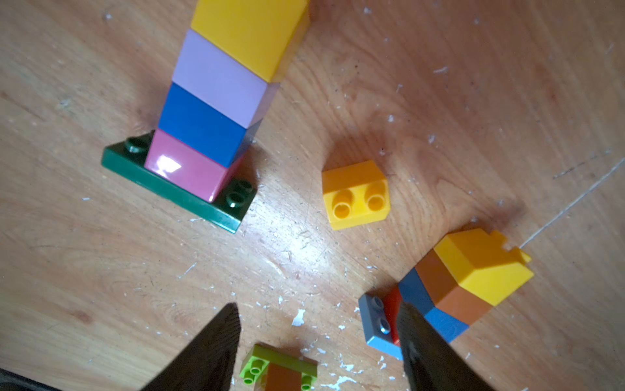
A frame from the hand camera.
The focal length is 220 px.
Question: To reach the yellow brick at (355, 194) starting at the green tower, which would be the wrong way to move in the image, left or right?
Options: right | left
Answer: left

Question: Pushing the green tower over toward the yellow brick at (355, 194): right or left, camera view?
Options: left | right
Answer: right

